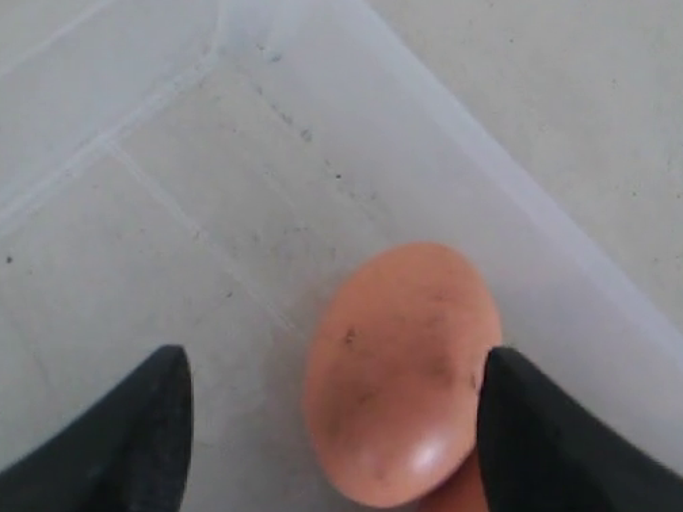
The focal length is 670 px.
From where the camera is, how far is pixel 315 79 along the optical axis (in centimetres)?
17.3

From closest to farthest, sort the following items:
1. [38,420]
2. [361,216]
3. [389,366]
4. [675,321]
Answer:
[389,366] < [38,420] < [361,216] < [675,321]

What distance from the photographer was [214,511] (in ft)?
0.55

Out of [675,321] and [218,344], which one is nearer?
[218,344]

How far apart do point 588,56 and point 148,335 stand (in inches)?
6.64

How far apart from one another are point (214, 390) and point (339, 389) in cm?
5.0

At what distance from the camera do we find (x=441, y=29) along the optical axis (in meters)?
0.21

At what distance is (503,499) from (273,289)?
0.09 m

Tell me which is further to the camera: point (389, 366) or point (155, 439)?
point (389, 366)

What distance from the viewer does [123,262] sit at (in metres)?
0.17

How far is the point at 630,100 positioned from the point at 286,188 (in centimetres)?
12.6

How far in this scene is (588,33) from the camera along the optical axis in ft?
0.75

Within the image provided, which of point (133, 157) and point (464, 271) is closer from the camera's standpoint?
point (464, 271)

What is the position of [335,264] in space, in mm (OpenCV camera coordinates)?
(-2, 2, 185)

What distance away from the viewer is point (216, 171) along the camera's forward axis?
182 mm

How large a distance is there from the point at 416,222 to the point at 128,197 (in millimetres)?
77

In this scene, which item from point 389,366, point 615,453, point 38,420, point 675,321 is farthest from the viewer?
point 675,321

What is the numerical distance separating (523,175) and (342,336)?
10.0 centimetres

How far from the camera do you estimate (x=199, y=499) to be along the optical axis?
166mm

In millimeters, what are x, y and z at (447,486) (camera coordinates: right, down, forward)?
(22, 48, 143)

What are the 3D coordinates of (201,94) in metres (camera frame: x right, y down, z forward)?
(-0.039, -0.045, 0.184)

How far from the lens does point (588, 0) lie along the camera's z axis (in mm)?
230

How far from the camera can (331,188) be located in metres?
0.19
